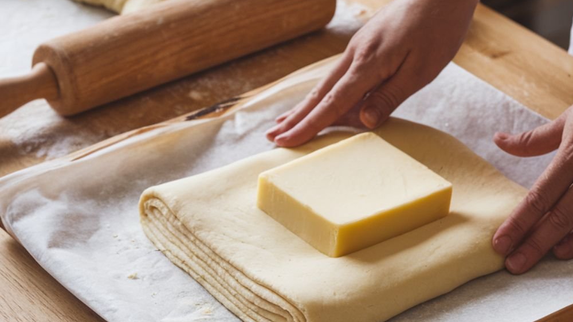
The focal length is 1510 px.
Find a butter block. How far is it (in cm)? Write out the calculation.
Location: (353, 194)
Opposite edges: (258, 199), (450, 190)
Apparent size = √((450 - 258)² + (199 - 190)²) = 192 px
Real size ≈ 13.6 cm
Depth = focal length · real size / apparent size = 1510 · 13.6 / 192 = 107.0 cm
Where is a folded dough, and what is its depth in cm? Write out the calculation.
Location: (309, 275)
Opposite edges: (155, 245), (505, 218)
Apparent size = √((505 - 155)² + (245 - 218)²) = 351 px
Real size ≈ 24.4 cm
Depth = focal length · real size / apparent size = 1510 · 24.4 / 351 = 105.0 cm
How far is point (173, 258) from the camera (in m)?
1.06
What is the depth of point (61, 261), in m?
1.05
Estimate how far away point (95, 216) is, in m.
1.11
